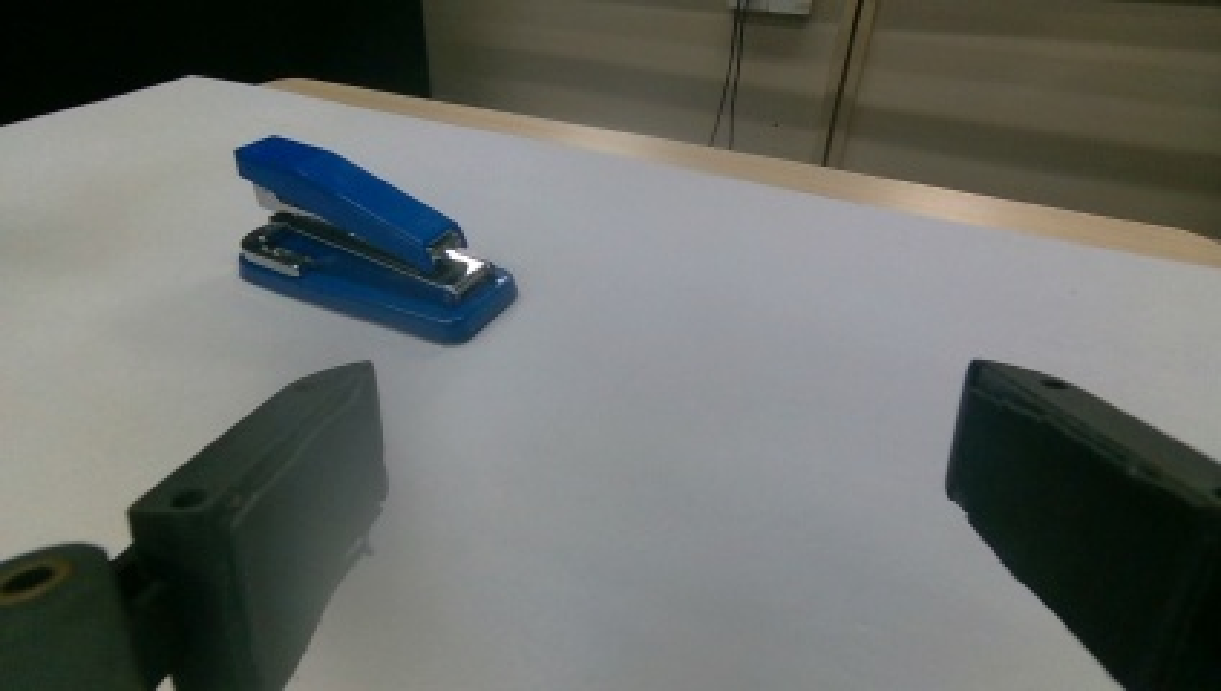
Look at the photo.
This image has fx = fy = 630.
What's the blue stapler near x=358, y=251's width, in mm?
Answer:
58 mm
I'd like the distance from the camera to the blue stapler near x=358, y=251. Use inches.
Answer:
10.6 in
